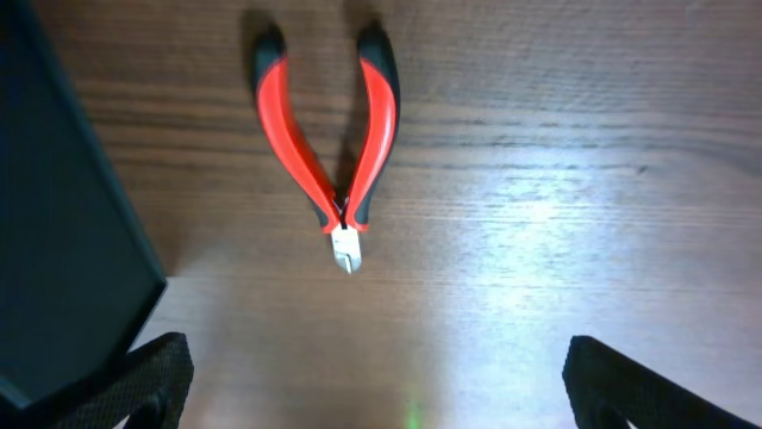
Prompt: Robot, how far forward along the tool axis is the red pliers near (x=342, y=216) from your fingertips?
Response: 0.080 metres

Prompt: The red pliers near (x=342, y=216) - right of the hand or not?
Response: no

